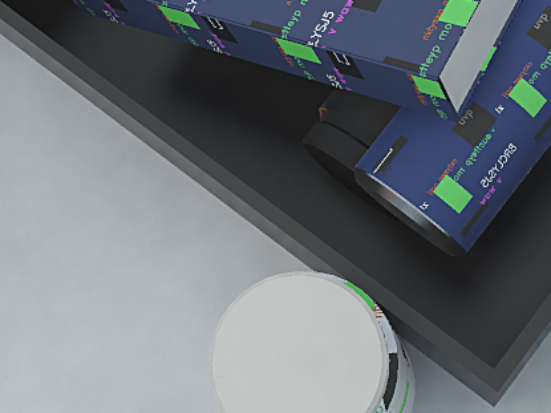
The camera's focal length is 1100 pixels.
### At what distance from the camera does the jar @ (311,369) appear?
45.3 centimeters

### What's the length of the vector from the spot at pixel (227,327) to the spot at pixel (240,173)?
18.5 centimeters

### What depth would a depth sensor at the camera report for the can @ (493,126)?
48.3 centimeters

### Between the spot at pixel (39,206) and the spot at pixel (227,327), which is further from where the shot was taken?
the spot at pixel (39,206)

